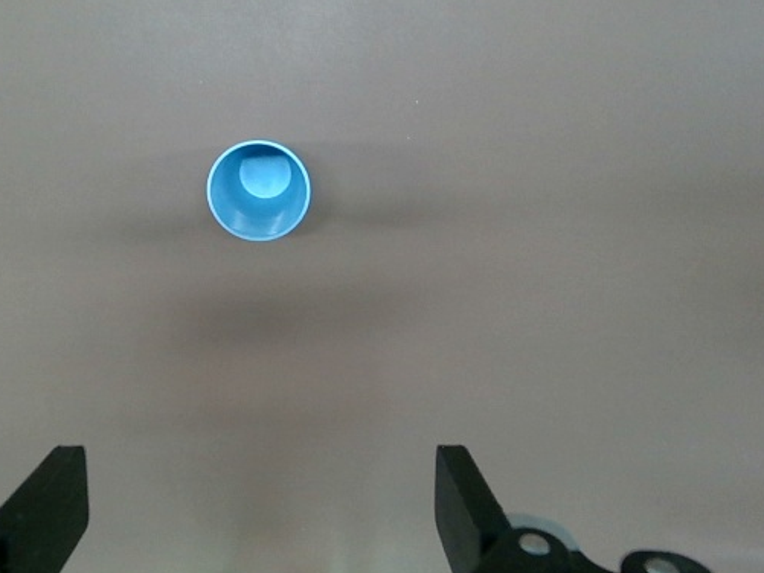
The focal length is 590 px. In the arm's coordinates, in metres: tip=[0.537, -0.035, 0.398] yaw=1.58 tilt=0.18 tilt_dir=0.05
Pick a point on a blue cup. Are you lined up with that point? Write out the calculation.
Blue cup: at (260, 191)
Going straight down, the gripper lands at: (285, 188)
Gap right in the picture ≈ -0.024 m
Gap up in the picture ≈ -0.003 m
Picture right, in the arm's axes = (cos(yaw), sin(yaw)) = (cos(1.58), sin(1.58)) = (-0.009, 1.000)
Picture up, in the arm's axes = (-sin(yaw), cos(yaw)) = (-1.000, -0.009)
Move = gap right × picture right + gap up × picture up = -0.024 × (-0.009, 1.000) + (-0.003) × (-1.000, -0.009) = (0.003, -0.024) m
Goal = tip + move = (0.537, -0.035) + (0.003, -0.024) = (0.540, -0.059) m
Distance to move = √(0.003² + (-0.024)²) = 0.024 m
Lined up (within 0.02 m)? 0.024 ≥ 0.02, so no
